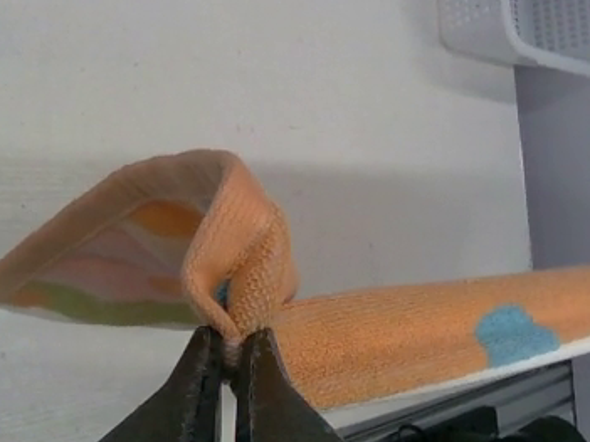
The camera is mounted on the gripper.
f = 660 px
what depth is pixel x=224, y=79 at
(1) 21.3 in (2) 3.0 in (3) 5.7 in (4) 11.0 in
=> (1)
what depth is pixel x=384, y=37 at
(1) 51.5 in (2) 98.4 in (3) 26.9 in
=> (3)
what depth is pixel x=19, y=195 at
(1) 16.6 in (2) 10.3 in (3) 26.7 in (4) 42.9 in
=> (1)
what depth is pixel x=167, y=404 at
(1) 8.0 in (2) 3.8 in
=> (2)
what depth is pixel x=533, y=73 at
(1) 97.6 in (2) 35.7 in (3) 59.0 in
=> (2)
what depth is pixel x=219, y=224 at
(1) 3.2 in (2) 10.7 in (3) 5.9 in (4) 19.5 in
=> (3)
